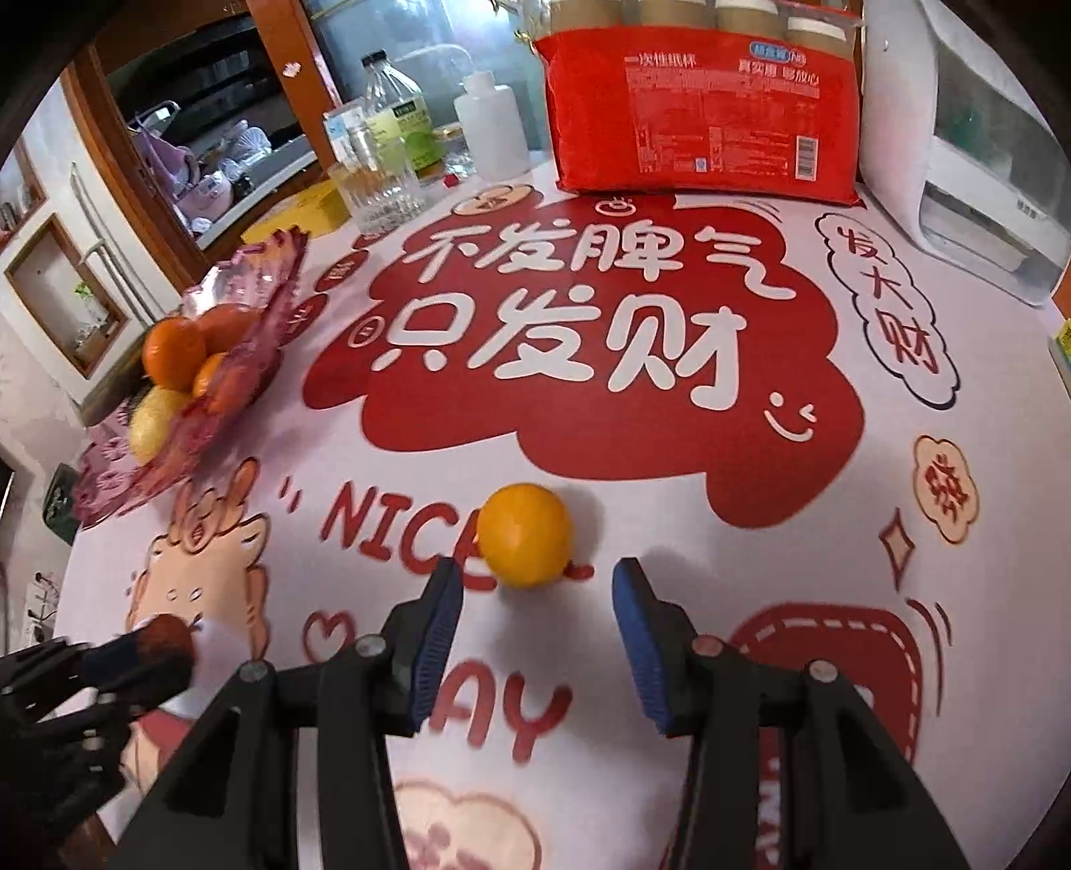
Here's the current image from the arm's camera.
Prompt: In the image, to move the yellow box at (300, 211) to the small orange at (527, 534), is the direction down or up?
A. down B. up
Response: A. down

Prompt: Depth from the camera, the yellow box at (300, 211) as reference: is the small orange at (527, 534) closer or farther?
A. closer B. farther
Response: A. closer

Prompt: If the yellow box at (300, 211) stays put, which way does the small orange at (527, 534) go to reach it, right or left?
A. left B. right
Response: A. left

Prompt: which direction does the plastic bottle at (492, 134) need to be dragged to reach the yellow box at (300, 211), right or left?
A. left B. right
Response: A. left

